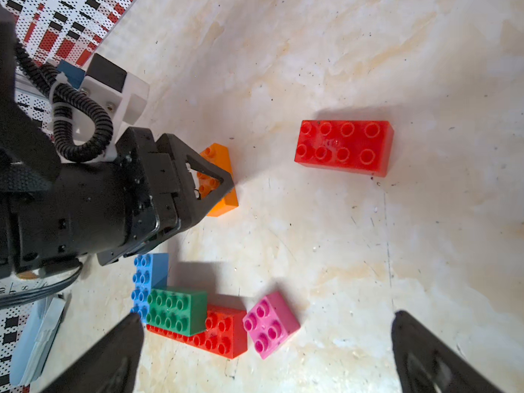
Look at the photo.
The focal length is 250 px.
A grasp on the pink square brick at (x=270, y=320) requires a jaw opening of about 37 mm.
The actual distance between the green lego brick at (x=177, y=306) and the pink square brick at (x=270, y=320) is close to 89 mm.
From the camera's viewpoint, the farther of the orange lego brick at (x=215, y=153) and the pink square brick at (x=270, y=320) is the orange lego brick.
